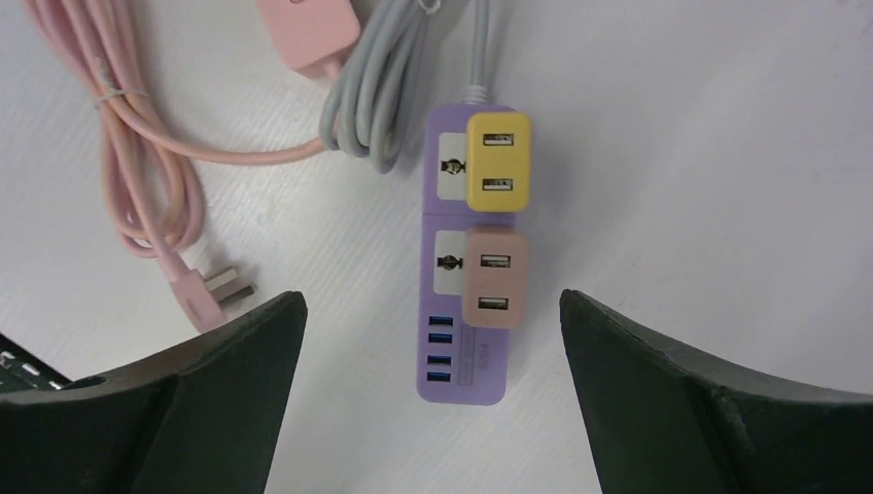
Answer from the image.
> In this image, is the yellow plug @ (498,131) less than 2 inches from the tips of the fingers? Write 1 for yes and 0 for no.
0
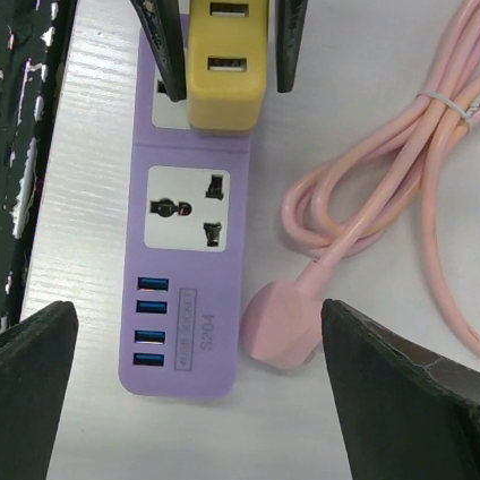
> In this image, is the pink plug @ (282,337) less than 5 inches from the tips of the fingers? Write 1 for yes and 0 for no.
1
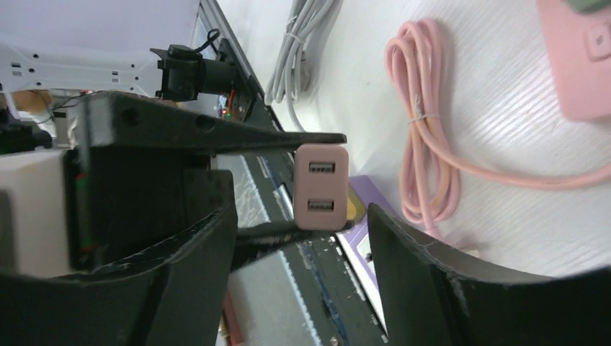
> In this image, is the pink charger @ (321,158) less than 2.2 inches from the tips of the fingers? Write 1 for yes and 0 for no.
1
